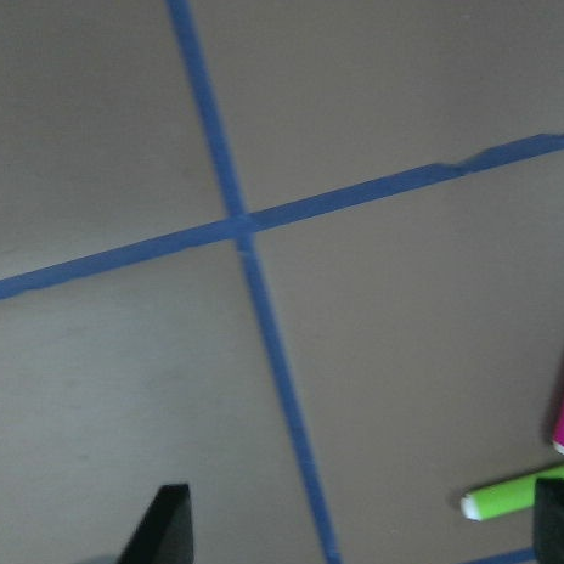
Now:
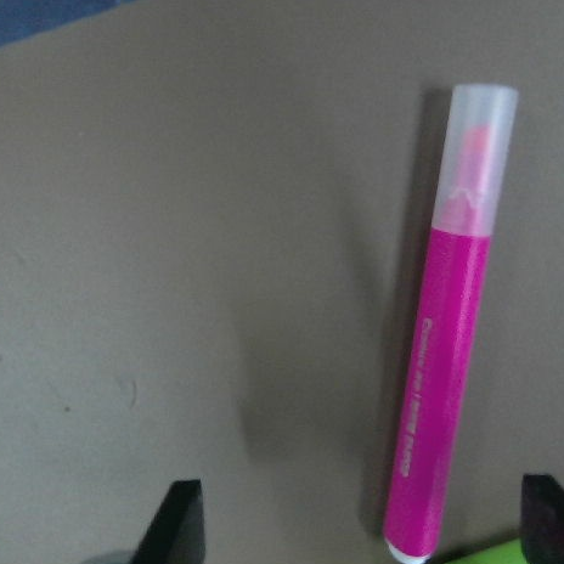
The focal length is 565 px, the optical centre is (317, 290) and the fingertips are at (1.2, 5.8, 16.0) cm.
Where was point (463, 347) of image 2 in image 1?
out of view
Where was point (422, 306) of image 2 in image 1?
out of view
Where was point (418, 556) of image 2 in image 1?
out of view
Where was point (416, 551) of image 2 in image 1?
out of view
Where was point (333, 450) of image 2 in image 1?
[531, 395]
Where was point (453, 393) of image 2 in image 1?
out of view
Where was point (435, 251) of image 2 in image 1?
out of view
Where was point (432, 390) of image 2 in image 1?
out of view
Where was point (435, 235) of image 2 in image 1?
out of view
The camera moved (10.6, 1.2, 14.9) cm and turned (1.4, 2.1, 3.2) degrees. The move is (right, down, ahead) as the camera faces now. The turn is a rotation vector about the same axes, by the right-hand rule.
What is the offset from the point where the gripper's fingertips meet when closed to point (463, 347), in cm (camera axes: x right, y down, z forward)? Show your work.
In image 1: out of view, so can't triangulate
Depth ≈ 14.8 cm
Right of the camera = (x - centre x) * depth / focal length = (463 - 317) * 14.8 / 565 = 3.8 cm
Down from the camera = (y - centre y) * depth / focal length = (347 - 290) * 14.8 / 565 = 1.5 cm
Offset = (right, down, depth) - fingertips = (3.8, 1.5, 14.8) - (1.2, 5.8, 16.0) = (2.6, -4.3, -1.2) cm
Would closing now pinch that exact spot? no
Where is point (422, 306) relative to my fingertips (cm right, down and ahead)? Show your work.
In image 1: out of view, so can't triangulate
Depth ≈ 14.9 cm
Right of the camera = (x - centre x) * depth / focal length = (422 - 317) * 14.9 / 565 = 2.8 cm
Down from the camera = (y - centre y) * depth / focal length = (306 - 290) * 14.9 / 565 = 0.4 cm
Offset = (right, down, depth) - fingertips = (2.8, 0.4, 14.9) - (1.2, 5.8, 16.0) = (1.6, -5.4, -1.1) cm
Would closing now pinch that exact spot? no
